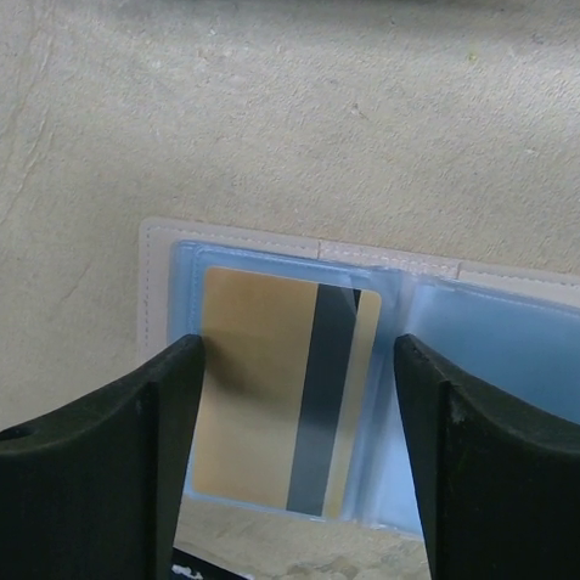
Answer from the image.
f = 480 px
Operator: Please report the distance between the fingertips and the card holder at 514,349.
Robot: 69 millimeters
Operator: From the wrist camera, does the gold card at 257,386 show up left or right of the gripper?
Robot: Left
